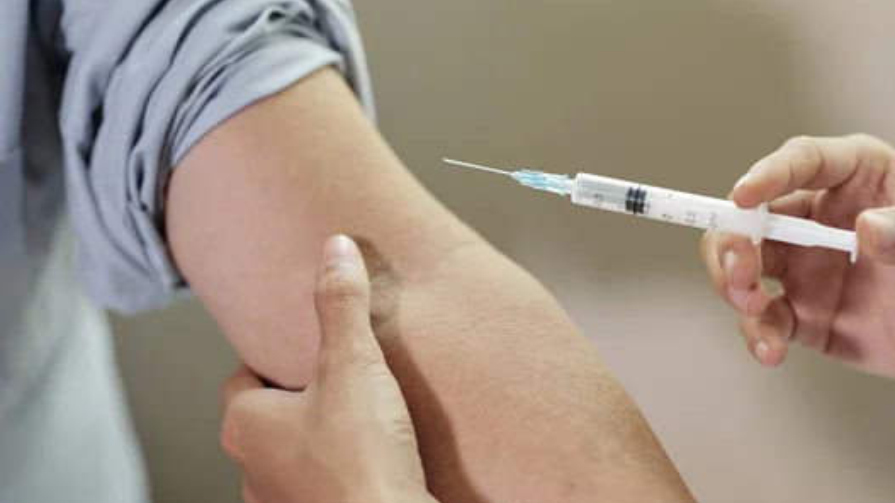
Q1. Determine whether the syringe seen at x=681, y=208 is narrower than 2 cm.
(1) Yes
(2) No
A1. (1) Yes

Q2. How far is the syringe seen at x=681, y=208 from me, looking through this camera?
(1) 81.3 cm
(2) 45.1 cm
A2. (2) 45.1 cm

Q3. How long is the syringe seen at x=681, y=208 please?
(1) 14.0 cm
(2) 6.9 cm
A3. (1) 14.0 cm

